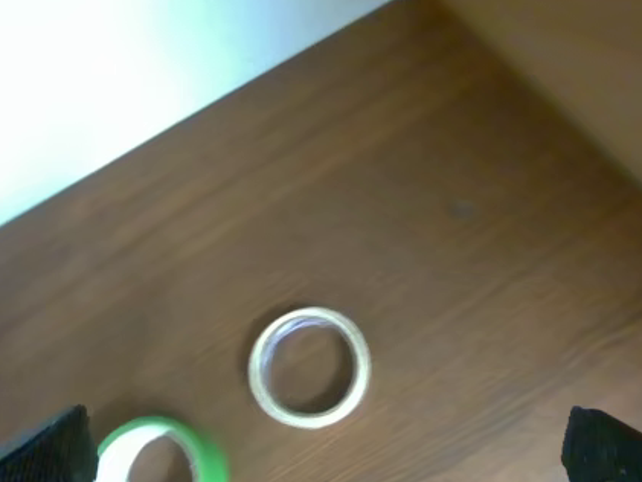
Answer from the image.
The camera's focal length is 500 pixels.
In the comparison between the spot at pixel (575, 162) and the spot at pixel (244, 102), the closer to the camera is the spot at pixel (575, 162).
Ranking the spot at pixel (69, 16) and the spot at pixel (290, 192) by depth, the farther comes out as the spot at pixel (290, 192).
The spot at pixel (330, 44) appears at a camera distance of 55.1 cm.
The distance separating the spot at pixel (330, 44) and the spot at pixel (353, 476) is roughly 43.5 cm.
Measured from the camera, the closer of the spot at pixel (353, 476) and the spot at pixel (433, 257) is the spot at pixel (353, 476).
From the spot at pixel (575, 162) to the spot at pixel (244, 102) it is 33.6 cm.
